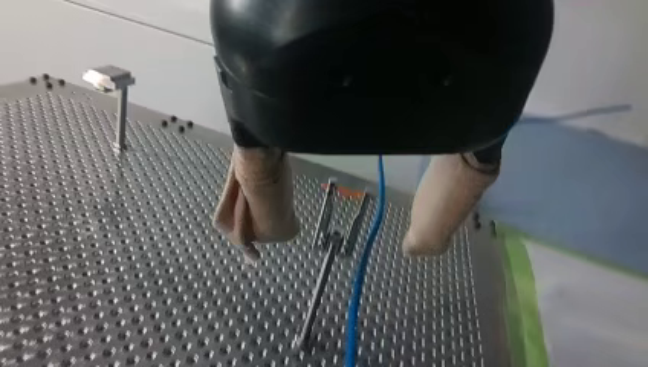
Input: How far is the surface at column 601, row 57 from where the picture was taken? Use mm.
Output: 1208 millimetres
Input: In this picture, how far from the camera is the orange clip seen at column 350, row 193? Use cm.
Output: 72.2 centimetres
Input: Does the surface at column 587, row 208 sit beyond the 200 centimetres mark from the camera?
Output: No
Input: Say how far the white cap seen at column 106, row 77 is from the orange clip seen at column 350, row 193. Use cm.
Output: 37.0 centimetres
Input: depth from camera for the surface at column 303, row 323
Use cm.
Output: 45.3 centimetres
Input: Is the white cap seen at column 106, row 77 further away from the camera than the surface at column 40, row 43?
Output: No
